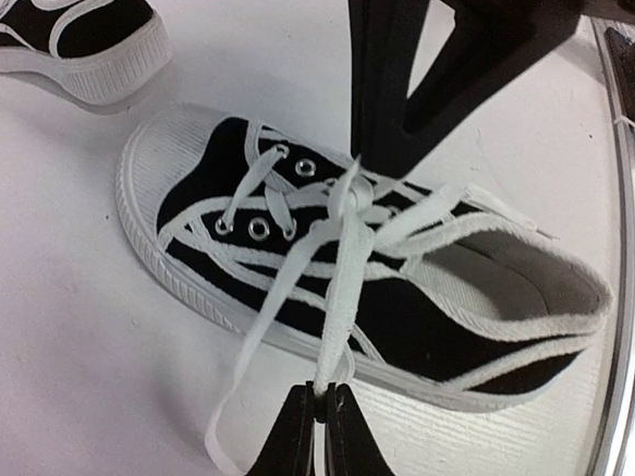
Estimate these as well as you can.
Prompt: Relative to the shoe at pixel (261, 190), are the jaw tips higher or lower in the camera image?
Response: lower

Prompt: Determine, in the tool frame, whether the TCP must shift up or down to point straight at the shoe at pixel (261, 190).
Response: up

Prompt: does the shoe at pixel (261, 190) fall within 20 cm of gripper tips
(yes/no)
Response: yes

